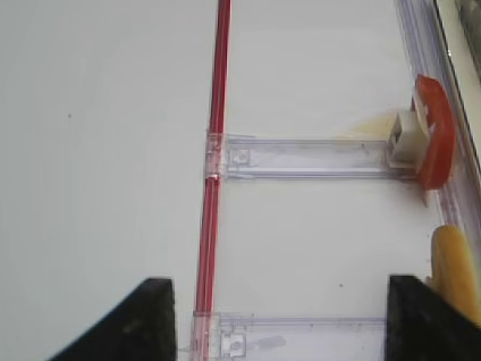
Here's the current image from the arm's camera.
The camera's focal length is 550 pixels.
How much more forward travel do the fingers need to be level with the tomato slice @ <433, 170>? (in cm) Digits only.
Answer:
23.6
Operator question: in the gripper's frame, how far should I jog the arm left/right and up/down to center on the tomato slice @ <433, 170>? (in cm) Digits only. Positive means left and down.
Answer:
-10.2, 5.2
